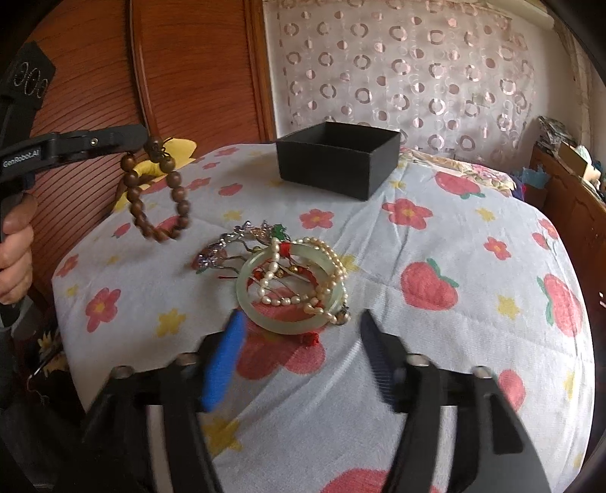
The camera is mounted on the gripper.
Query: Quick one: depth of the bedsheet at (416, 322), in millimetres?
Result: 135 mm
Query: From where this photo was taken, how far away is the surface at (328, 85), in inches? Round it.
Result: 65 in
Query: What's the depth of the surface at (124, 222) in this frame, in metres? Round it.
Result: 0.27 m
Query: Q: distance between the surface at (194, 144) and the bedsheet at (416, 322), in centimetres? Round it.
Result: 77 cm
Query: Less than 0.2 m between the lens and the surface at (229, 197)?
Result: no
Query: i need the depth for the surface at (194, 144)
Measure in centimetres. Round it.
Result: 64 cm
